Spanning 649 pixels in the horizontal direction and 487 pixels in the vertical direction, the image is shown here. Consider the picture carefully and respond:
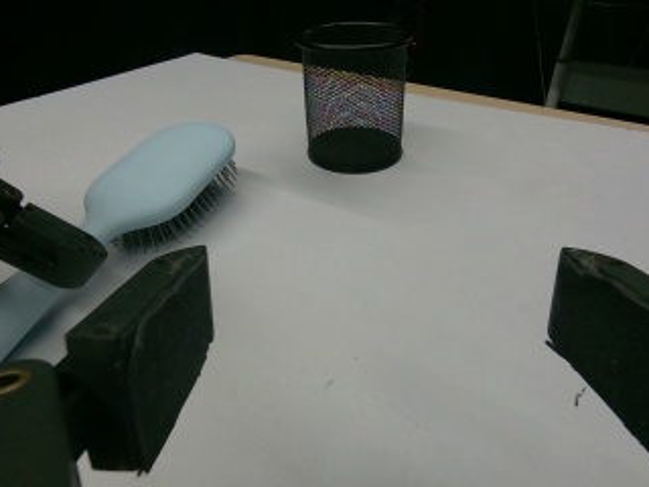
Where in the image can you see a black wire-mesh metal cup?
(353, 96)

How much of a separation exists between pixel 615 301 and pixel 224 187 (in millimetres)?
303

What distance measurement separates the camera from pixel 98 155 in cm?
40.2

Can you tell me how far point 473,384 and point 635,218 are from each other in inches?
7.59

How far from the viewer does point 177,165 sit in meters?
0.29

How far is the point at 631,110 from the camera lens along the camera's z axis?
56.69 inches

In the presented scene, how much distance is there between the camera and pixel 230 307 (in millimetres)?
243

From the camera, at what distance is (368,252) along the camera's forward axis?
27.5 cm

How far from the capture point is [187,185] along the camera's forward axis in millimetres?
277

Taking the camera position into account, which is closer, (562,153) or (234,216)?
(234,216)

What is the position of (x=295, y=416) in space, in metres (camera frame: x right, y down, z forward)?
(-0.012, 0.074, 0.189)

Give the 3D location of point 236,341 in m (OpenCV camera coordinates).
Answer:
(-0.044, 0.049, 0.223)

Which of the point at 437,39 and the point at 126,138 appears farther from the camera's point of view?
the point at 437,39

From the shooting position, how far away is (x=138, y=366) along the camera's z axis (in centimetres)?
6.6

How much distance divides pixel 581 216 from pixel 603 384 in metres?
0.26

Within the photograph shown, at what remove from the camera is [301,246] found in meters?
0.28

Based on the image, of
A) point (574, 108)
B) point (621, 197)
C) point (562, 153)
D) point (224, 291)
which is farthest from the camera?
point (574, 108)
